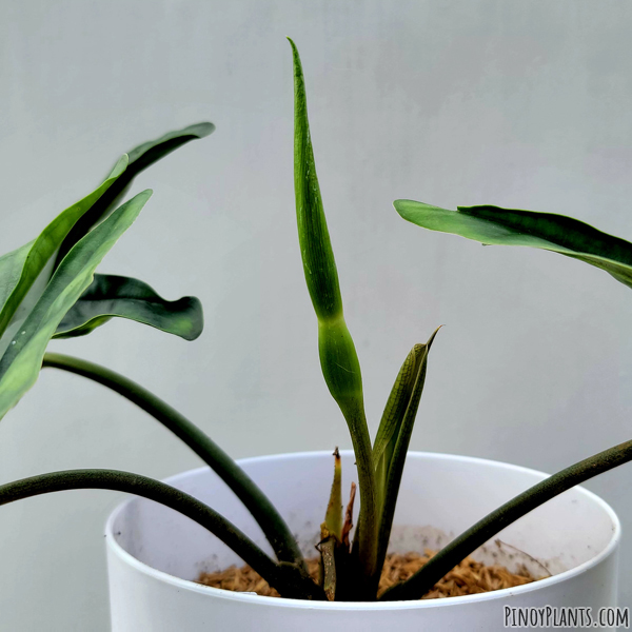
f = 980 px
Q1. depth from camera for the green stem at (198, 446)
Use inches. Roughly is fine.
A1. 12 inches.

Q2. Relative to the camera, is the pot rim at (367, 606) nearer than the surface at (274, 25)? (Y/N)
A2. Y.

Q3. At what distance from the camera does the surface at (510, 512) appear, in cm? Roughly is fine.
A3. 27 centimeters.

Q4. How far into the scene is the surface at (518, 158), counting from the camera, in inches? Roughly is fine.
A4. 18 inches.

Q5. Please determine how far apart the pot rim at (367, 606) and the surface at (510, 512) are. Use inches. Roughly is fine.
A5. 2 inches.

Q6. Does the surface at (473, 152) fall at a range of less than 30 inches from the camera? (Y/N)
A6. Y.

